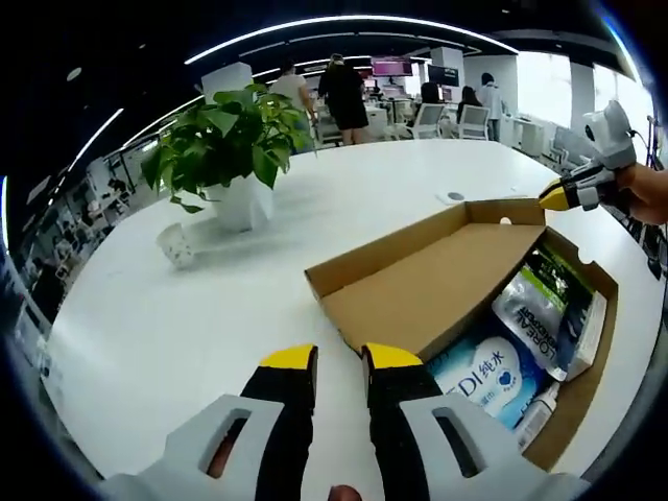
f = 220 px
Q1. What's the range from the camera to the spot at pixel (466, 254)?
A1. around 0.243 m

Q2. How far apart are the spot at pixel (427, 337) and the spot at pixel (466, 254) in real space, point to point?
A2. around 0.151 m

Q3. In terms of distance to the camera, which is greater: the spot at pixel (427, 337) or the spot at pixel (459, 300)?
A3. the spot at pixel (459, 300)

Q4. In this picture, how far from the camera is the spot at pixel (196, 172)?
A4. around 0.299 m

